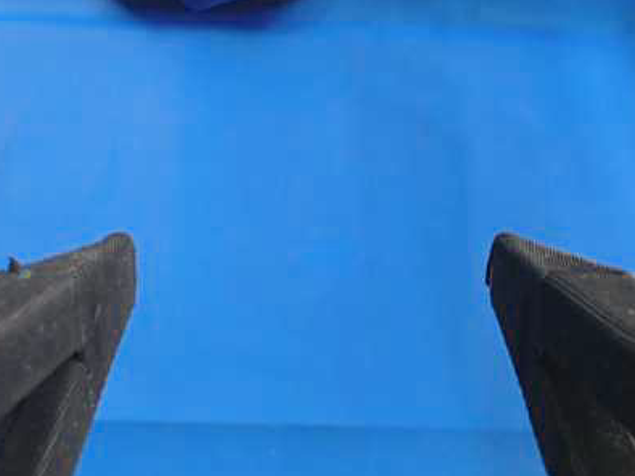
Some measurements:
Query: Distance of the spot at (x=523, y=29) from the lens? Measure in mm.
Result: The spot at (x=523, y=29) appears at a camera distance of 641 mm.
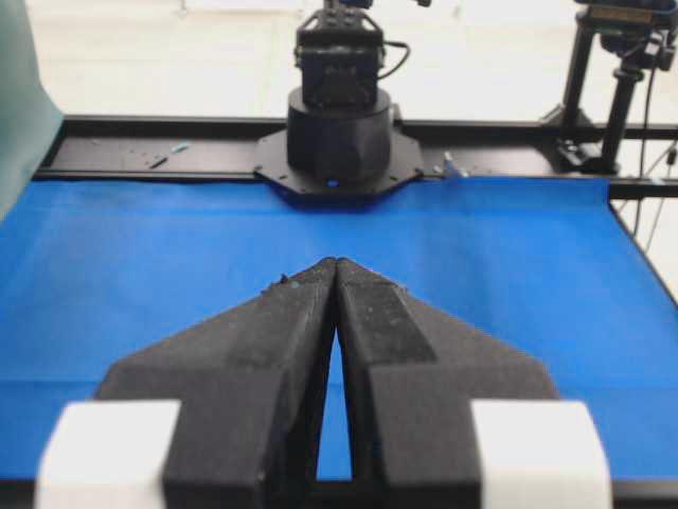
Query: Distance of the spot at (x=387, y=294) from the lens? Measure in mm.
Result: The spot at (x=387, y=294) appears at a camera distance of 129 mm.
